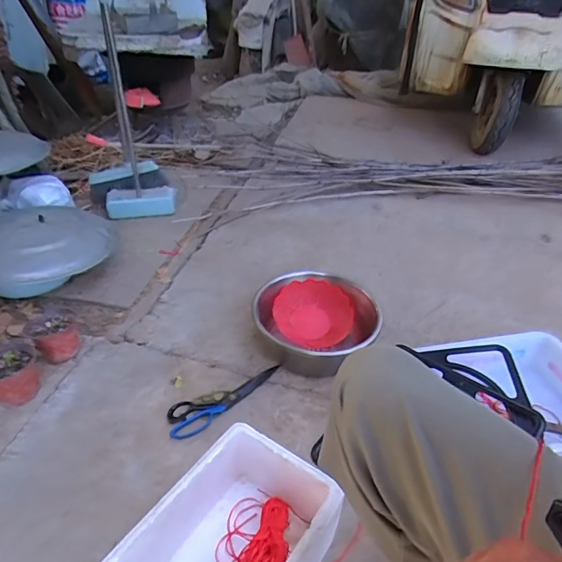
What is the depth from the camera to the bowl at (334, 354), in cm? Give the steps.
Edge pixels: (253, 320), (382, 320)
Physical size across the view ≈ 33.3 cm
Apparent size = 382 − 253 = 129 px
Focal length ≈ 430 px
Depth = focal length × physical size / apparent size = 430 × 33.3 / 129 = 111.0 cm
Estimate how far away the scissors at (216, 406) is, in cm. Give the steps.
Edge pixels: (167, 412), (277, 369)
Physical size across the view ≈ 26.9 cm
Apparent size = √((277 − 167)² + (412 − 369)²) = 118 px
Depth = focal length × physical size / apparent size = 430 × 26.9 / 118 = 98.0 cm
